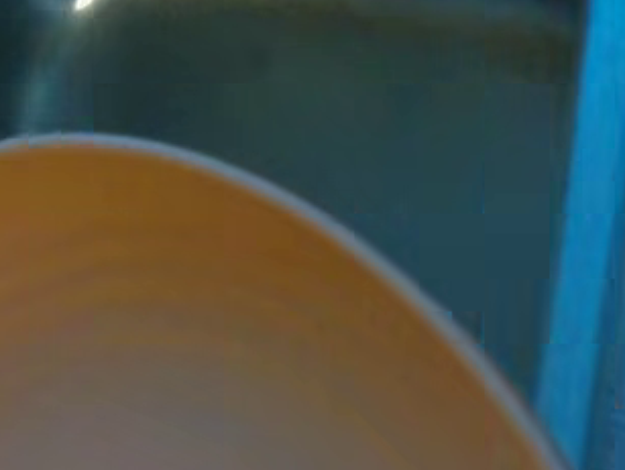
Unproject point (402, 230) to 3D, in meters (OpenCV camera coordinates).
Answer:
(0.025, -0.001, 0.341)

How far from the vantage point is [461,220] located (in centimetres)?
33.1

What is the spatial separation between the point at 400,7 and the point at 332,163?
4.8 centimetres

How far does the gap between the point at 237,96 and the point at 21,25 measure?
9.2cm

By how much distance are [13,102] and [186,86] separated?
7.2 cm

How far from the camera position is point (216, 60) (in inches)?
15.08

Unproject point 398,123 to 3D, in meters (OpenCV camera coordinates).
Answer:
(0.024, -0.032, 0.346)

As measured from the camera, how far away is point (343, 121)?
0.36 meters

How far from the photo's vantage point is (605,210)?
274mm

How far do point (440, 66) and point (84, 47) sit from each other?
0.13m

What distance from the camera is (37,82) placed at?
0.42m

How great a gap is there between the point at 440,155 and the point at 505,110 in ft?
0.07

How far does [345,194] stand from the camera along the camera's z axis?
352 mm

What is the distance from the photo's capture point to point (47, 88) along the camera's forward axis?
42.0 centimetres

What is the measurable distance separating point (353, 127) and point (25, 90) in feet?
0.43

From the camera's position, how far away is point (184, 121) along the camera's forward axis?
15.25 inches

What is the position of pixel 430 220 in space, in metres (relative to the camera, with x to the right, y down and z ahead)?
(0.033, -0.004, 0.336)

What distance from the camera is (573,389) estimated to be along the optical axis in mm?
274
